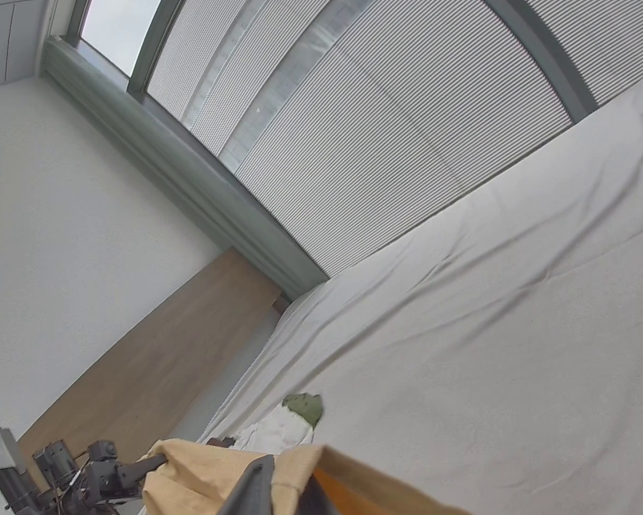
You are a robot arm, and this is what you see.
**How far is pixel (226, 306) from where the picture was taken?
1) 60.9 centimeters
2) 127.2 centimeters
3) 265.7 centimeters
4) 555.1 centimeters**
2

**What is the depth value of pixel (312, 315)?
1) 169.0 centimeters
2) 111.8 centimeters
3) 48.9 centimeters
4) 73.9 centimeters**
2

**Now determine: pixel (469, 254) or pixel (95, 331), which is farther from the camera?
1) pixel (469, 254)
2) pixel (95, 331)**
2

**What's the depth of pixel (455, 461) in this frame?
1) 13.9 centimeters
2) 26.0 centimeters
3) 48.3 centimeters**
2

